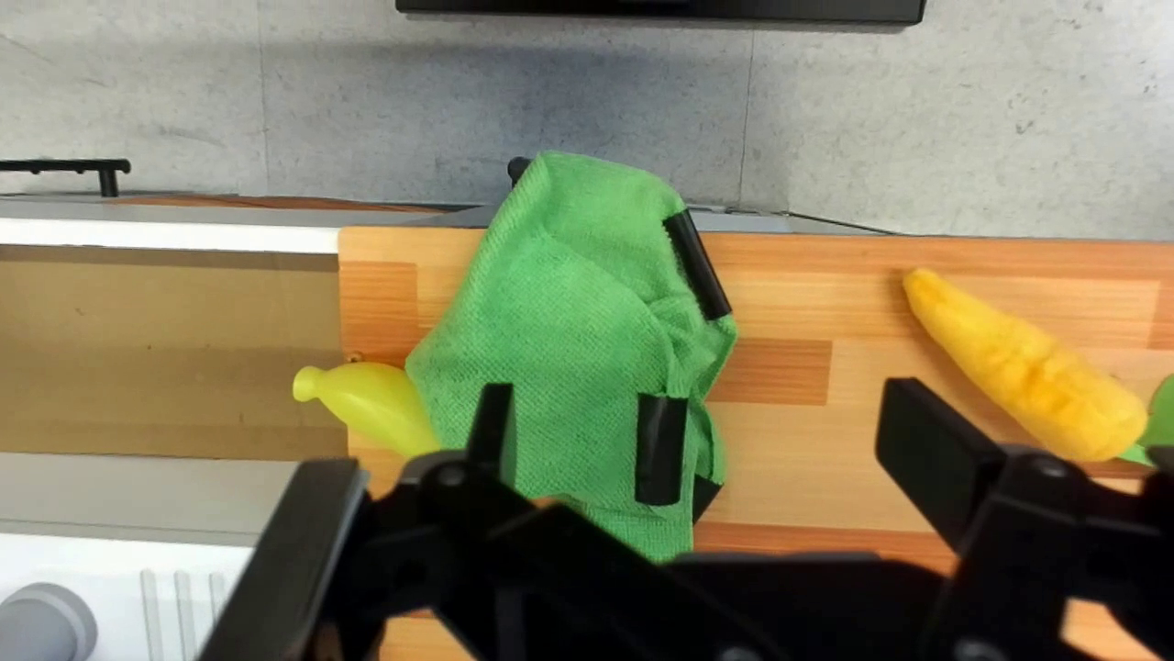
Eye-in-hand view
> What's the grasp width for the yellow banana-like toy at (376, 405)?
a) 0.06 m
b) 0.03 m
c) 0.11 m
b)
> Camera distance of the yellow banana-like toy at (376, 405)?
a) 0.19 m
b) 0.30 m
b)
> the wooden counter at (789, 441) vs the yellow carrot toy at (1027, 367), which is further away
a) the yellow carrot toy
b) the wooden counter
b)
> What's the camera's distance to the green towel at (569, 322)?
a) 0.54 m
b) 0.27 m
b)
